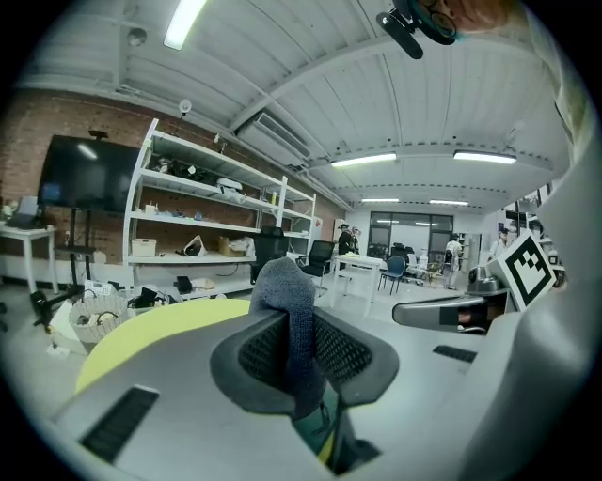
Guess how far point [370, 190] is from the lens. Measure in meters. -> The camera is 4.511 meters from point [370, 190].
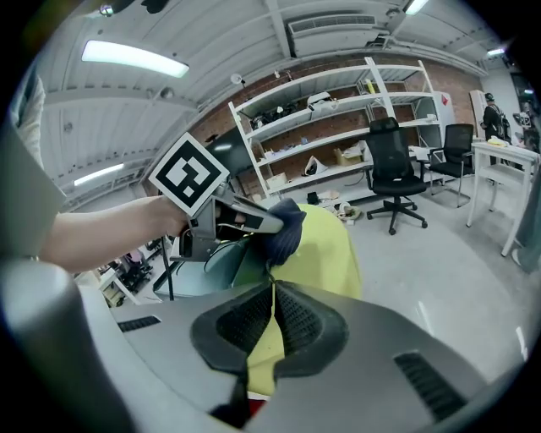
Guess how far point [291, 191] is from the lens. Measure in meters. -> The camera is 2.512 meters from point [291, 191].
